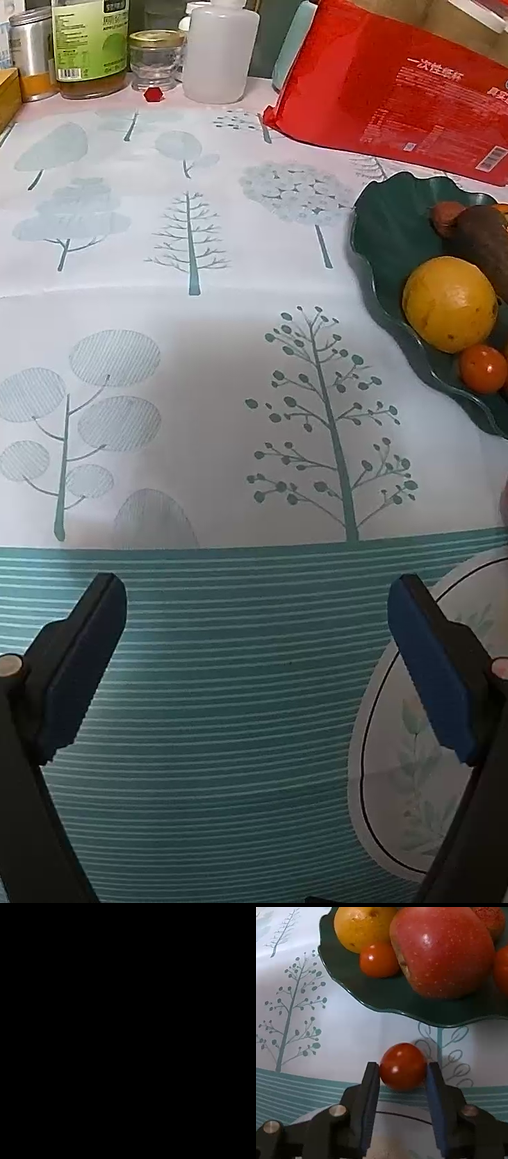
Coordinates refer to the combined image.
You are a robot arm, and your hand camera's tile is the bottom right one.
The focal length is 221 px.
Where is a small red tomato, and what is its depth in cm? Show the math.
Location: (403, 1067)
Endpoints: (403, 1042), (403, 1091)
Size in pixels = 1091 - 1042 = 49 px
Physical size ~ 2.7 cm
Distance from the camera = focal length * physical size / size in pixels = 221 * 2.7 / 49 = 12.2 cm
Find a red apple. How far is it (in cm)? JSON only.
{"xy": [443, 955], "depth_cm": 10.4}
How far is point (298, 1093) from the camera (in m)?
0.142
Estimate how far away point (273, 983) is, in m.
0.204
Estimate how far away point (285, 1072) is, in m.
0.153
